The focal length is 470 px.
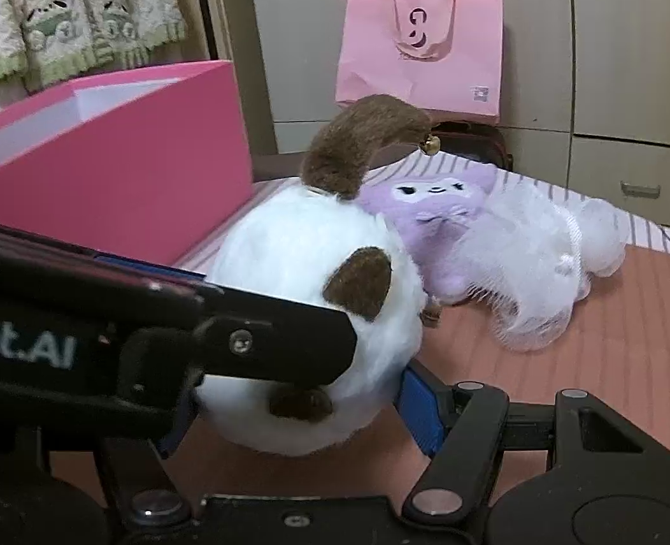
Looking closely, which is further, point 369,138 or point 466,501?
point 369,138

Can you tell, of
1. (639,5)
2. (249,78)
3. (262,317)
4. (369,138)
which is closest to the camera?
(262,317)

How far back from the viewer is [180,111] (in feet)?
0.895

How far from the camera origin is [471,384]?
4.33 inches

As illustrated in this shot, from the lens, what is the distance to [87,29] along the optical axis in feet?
2.948

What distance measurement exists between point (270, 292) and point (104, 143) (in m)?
0.165

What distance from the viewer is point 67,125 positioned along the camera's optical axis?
0.393 metres

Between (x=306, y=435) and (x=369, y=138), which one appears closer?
(x=306, y=435)

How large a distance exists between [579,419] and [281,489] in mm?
114

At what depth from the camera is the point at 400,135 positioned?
15.9cm

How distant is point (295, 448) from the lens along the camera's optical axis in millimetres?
130

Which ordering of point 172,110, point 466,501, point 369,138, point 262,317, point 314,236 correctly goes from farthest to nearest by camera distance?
point 172,110
point 369,138
point 314,236
point 262,317
point 466,501

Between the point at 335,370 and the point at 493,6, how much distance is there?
844 mm

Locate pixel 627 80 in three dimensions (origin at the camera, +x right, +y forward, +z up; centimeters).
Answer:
(60.5, 77.9, 38.1)

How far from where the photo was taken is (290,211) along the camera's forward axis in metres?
0.131

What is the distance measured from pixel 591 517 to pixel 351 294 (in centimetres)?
7.8

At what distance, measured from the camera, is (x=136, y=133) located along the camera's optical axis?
9.58 inches

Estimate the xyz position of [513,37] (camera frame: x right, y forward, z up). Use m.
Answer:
(0.367, 0.822, 0.464)

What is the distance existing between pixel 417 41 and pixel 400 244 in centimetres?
79.3

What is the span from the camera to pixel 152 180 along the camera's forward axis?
263 millimetres

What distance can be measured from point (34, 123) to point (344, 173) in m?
0.366

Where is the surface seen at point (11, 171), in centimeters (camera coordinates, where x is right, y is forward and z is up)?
(-14.4, 17.4, 4.5)

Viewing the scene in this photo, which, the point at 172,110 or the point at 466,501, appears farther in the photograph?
the point at 172,110
